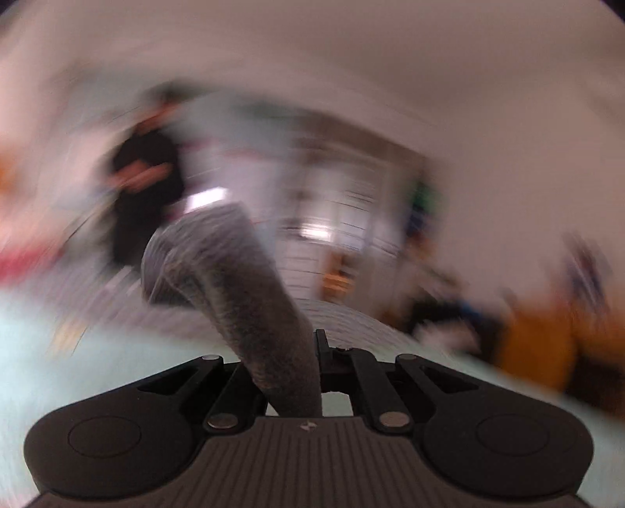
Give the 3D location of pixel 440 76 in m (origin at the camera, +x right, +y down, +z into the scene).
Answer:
(1.172, -1.657, 1.957)

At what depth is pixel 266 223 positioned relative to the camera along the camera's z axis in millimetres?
2265

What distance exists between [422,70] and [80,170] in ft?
9.466

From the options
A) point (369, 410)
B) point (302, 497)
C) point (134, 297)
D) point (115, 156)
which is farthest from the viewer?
point (115, 156)

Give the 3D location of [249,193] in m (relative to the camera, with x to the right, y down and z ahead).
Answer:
(-0.441, -0.551, 2.170)

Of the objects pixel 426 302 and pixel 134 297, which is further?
pixel 426 302

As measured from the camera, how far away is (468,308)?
1.841 m

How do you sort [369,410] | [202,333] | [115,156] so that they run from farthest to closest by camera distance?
[115,156] > [202,333] > [369,410]

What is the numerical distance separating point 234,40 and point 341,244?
2.240 meters

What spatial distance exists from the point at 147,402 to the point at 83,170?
2.375 meters

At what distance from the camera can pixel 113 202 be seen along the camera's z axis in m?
1.171

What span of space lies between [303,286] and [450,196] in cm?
149.0

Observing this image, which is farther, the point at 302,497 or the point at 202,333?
the point at 202,333

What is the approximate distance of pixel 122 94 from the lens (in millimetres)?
1634

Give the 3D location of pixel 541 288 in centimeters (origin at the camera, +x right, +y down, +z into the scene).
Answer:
(150.2, 14.9, 140.2)

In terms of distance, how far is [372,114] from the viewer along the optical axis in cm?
241.7

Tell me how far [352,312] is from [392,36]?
206.7 centimetres

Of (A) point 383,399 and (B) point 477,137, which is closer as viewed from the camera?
(A) point 383,399

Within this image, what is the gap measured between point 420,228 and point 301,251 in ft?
3.740

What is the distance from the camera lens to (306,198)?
273.3 cm

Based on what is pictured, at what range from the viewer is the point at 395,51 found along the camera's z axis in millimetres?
1822

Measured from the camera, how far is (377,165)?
2969 mm

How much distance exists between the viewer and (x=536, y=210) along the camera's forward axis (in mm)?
1480
